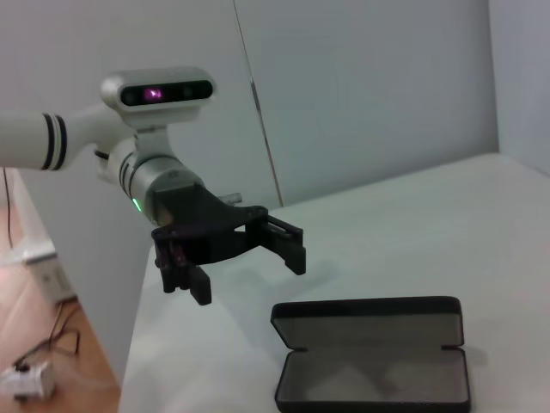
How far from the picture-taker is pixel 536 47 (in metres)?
0.678

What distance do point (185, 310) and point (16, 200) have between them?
1536 millimetres

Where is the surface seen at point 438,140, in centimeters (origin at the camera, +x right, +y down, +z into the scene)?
(25.6, -10.9, 84.5)

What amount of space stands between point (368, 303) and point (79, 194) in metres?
0.554

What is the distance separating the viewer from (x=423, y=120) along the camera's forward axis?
828mm

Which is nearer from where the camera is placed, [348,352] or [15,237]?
[348,352]

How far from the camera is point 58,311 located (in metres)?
2.033

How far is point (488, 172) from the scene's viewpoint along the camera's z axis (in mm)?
795

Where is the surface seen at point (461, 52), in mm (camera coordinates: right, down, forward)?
(273, -234, 791)

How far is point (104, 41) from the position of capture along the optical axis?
28.55 inches

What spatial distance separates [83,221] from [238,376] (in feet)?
1.493

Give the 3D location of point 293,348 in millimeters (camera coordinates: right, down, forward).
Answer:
(12, 129, 479)

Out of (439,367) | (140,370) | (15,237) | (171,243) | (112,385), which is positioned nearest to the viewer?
(171,243)

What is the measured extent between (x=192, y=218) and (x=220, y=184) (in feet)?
1.406

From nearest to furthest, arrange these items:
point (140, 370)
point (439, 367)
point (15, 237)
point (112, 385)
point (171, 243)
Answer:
point (171, 243)
point (439, 367)
point (140, 370)
point (112, 385)
point (15, 237)

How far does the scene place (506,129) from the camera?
802mm

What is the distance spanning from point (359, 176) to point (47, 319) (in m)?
1.597

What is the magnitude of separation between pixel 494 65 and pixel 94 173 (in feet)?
2.045

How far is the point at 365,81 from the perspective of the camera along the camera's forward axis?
79.2 centimetres

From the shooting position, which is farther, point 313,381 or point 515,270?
point 515,270

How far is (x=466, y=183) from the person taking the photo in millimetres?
777

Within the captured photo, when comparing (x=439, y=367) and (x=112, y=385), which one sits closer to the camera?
(x=439, y=367)

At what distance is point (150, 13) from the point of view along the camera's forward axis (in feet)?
2.355
